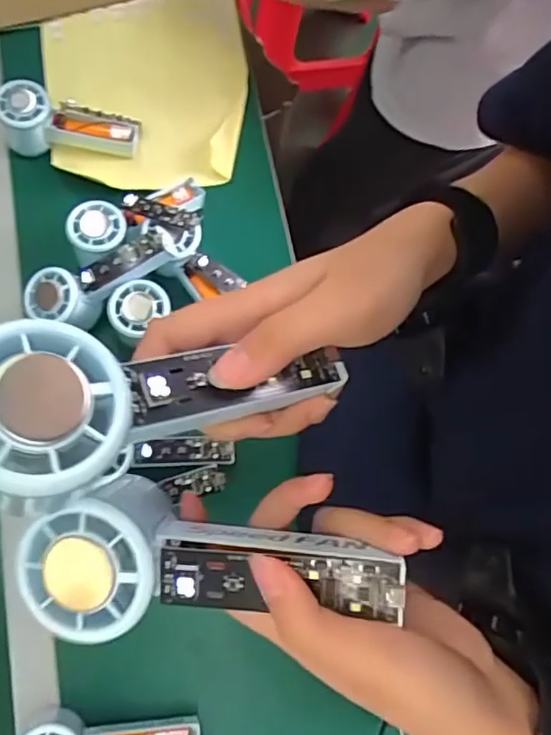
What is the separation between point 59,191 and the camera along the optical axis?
600 millimetres

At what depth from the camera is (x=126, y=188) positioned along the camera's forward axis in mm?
646

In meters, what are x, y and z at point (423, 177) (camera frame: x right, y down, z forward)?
(0.213, -0.284, 0.903)

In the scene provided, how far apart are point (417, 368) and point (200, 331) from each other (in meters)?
0.13

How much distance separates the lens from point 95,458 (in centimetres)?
17.5

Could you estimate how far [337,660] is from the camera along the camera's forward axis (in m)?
0.21

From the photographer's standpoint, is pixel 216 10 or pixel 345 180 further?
pixel 345 180

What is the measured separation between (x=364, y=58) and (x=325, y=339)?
132.5 centimetres

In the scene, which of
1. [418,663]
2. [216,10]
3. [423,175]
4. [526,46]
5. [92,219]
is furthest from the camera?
[423,175]

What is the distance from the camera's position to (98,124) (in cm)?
61.4

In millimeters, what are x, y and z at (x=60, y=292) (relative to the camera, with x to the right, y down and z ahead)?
(-208, -72, 527)

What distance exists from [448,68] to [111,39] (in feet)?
1.30

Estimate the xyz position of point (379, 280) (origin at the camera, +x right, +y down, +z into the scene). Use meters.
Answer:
(0.039, -0.034, 0.236)

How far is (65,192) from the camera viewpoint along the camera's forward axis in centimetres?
59.9

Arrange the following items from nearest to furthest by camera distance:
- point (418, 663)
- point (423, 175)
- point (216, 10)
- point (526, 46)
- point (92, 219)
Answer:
point (418, 663) < point (92, 219) < point (526, 46) < point (216, 10) < point (423, 175)

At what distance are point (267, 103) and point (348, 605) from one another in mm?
987

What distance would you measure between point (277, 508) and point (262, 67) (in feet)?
3.08

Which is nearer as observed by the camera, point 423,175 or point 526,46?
point 526,46

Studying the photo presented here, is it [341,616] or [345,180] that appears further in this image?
[345,180]

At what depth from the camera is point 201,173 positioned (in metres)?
0.64

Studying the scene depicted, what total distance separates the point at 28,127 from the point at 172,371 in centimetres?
50.6

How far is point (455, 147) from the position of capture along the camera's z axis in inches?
28.95

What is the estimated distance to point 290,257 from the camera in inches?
25.81
